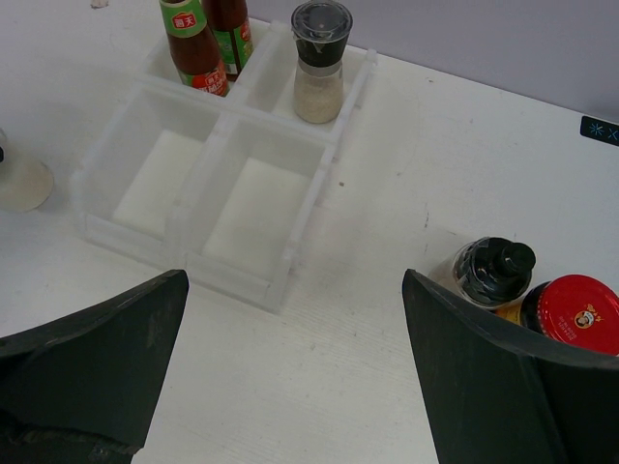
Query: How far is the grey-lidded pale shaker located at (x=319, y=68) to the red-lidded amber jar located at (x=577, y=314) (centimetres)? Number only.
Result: 33.6
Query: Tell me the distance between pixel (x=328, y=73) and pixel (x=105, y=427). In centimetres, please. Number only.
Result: 40.9
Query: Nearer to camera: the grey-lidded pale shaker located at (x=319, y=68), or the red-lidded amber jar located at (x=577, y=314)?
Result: red-lidded amber jar
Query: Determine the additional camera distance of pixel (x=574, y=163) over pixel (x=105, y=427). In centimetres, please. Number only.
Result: 39.1
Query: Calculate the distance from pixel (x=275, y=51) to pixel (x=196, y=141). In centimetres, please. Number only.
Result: 14.9
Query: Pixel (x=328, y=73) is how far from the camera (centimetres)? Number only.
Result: 42.3
